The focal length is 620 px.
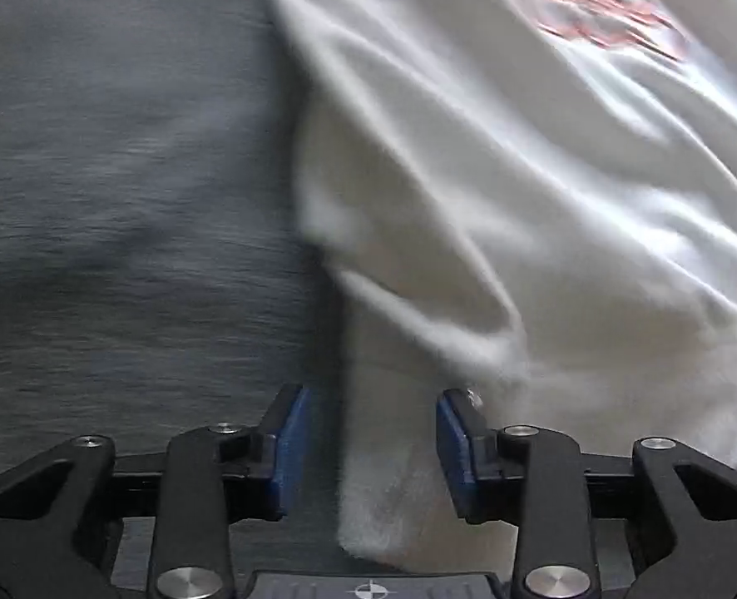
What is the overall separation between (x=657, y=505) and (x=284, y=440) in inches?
2.45

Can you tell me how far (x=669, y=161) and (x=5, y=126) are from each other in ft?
0.825

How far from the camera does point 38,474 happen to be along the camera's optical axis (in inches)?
3.33

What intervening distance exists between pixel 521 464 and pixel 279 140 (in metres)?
0.162

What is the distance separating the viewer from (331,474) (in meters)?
0.197

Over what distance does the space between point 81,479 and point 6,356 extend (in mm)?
107

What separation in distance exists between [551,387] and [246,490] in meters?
0.111

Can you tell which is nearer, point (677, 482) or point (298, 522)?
point (677, 482)

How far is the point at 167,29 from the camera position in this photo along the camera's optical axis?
22.1 cm

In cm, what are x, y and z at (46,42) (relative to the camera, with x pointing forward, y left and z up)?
(19.9, 12.2, 9.5)

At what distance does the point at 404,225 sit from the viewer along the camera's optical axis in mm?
182

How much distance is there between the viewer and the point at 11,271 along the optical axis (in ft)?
0.567

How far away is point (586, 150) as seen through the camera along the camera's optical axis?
0.733ft

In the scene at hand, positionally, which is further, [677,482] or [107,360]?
[107,360]

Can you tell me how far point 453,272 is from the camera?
0.173m

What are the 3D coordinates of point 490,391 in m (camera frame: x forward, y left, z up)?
(0.165, -0.033, -0.025)

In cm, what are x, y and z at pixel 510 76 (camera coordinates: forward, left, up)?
(22.4, -5.4, 8.5)

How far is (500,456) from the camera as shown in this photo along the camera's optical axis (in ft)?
0.335

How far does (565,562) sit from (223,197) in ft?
0.563

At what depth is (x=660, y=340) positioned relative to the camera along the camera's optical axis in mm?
181

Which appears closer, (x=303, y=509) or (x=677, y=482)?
(x=677, y=482)
